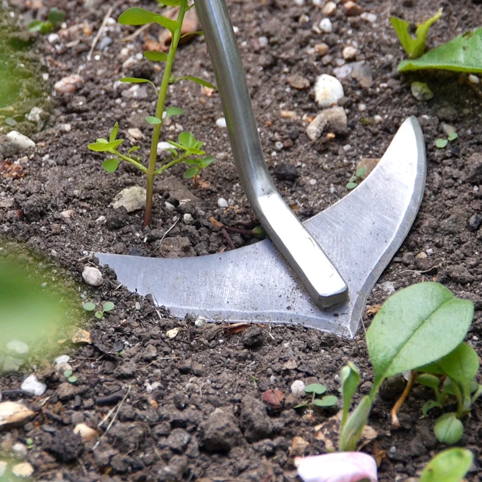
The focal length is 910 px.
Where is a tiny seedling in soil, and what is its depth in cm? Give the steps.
Pixel: (318, 401)
Endpoints: (295, 405), (337, 398)
Apparent size = sqrt((337 - 295)^2 + (405 - 398)^2) = 43 px
True size: about 1.9 cm
Distance from the camera = focal length * true size / apparent size = 910 * 1.9 / 43 = 40.2 cm
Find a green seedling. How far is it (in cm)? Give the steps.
Pixel: (409, 347)
Endpoints: (339, 446), (453, 297)
Apparent size = sqrt((453 - 339)^2 + (446 - 297)^2) = 188 px
True size: about 7.8 cm
Distance from the camera = focal length * true size / apparent size = 910 * 7.8 / 188 = 37.8 cm
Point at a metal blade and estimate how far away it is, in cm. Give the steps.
Pixel: (269, 276)
Endpoints: (161, 305), (421, 199)
Apparent size = sqrt((421 - 161)^2 + (305 - 199)^2) = 281 px
True size: about 14.1 cm
Distance from the camera = focal length * true size / apparent size = 910 * 14.1 / 281 = 45.7 cm
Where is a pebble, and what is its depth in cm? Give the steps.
Pixel: (130, 198)
Endpoints: (111, 203), (145, 195)
Apparent size = sqrt((145 - 111)^2 + (203 - 195)^2) = 35 px
True size: about 1.9 cm
Distance from the camera = focal length * true size / apparent size = 910 * 1.9 / 35 = 49.4 cm
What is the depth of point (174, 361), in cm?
41.8
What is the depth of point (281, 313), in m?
0.441
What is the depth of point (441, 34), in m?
0.560
